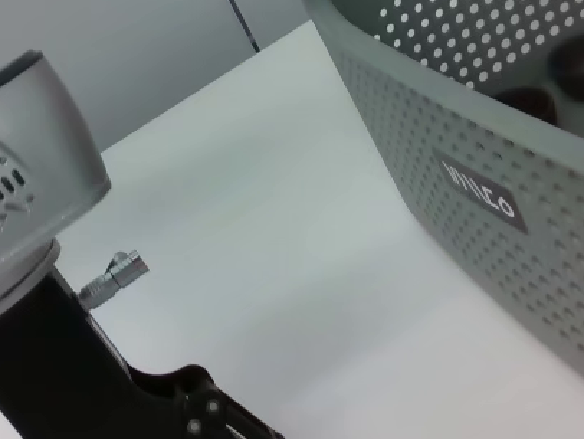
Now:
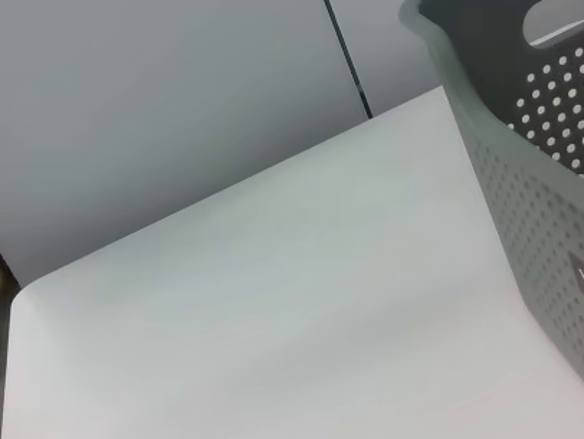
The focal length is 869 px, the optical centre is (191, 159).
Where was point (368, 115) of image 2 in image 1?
[255, 49]
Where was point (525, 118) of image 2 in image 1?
[390, 28]
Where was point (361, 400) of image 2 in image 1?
[264, 325]
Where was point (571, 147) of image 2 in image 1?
[438, 52]
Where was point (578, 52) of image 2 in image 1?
out of view
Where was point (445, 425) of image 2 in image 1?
[343, 335]
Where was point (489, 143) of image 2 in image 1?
[347, 49]
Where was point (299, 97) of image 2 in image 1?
[184, 39]
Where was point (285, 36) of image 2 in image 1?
out of view
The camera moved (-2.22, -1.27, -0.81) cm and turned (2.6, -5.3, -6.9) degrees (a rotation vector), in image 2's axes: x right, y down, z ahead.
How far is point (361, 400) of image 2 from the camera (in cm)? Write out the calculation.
Match in image 1: (264, 325)
Lens distortion: small
With the camera's turn undone = (264, 325) rotated by (-2.6, 5.3, 6.9) degrees = (323, 381)
Parallax in x = 323 - 361 = -38 px
Pixels from centre = 323 - 191 = 132 px
Depth = (focal length · move right - pixels from centre · move ahead) / parallax = (869 · (-2.22) - 132 · (-0.81)) / (-38) = (-1929.18 - (-106.92)) / (-38) = -1822.26 / (-38) = 48.0 cm
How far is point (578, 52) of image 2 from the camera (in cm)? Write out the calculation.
Match in image 1: out of view, so can't triangulate
Estimated depth ≈ 48.0 cm
